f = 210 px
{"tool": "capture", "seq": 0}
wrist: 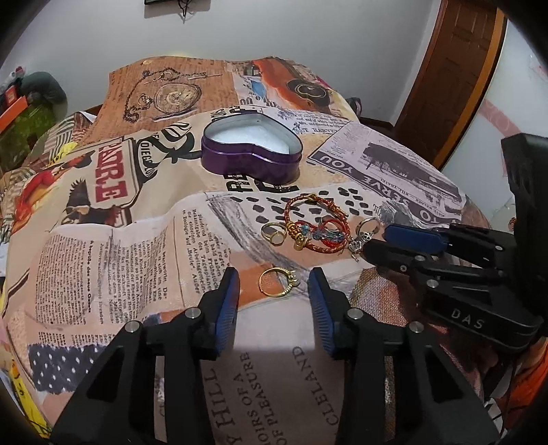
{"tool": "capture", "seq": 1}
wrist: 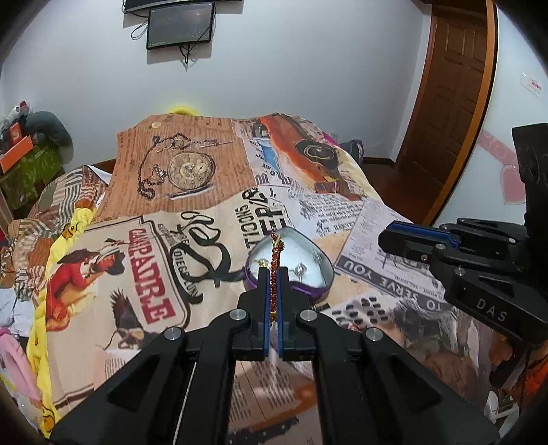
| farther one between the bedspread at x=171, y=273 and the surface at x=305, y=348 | The bedspread at x=171, y=273 |
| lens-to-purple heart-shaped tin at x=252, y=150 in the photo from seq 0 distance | 18.4 centimetres |
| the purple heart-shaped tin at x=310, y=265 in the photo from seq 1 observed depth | 24.3 centimetres |
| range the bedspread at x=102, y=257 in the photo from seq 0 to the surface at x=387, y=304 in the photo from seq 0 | 21.0 centimetres |
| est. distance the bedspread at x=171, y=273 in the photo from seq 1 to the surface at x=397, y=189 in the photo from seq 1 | 200.2 centimetres |
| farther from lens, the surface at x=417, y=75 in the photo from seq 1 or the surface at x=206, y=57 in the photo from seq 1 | The surface at x=417, y=75 in the photo from seq 1 |
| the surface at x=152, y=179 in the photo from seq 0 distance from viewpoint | 18.6 centimetres |
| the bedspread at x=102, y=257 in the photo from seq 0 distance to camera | 12.4 centimetres |
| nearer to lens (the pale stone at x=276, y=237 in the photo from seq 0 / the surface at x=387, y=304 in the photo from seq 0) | The surface at x=387, y=304 in the photo from seq 0 |
